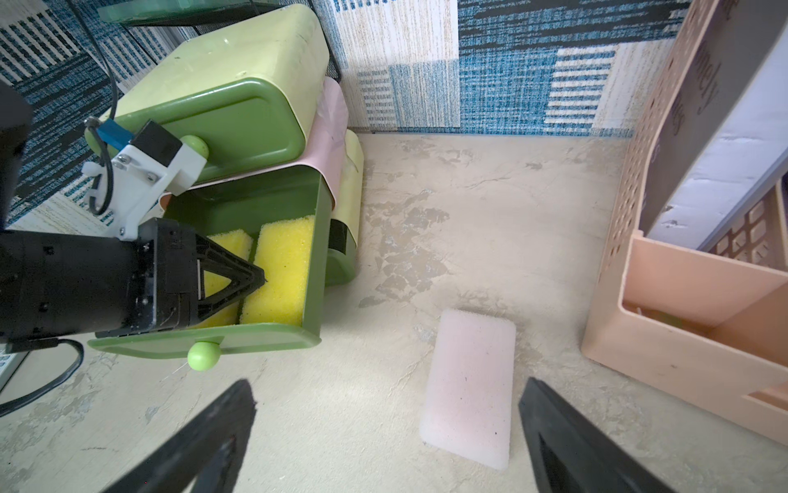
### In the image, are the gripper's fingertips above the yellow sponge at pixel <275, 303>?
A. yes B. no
B

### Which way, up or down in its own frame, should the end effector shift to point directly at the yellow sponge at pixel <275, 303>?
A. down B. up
A

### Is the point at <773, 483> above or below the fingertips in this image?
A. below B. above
A

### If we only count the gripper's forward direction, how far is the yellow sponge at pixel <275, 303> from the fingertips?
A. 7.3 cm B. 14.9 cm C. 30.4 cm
B

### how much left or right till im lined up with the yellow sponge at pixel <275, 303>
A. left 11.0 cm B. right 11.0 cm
A

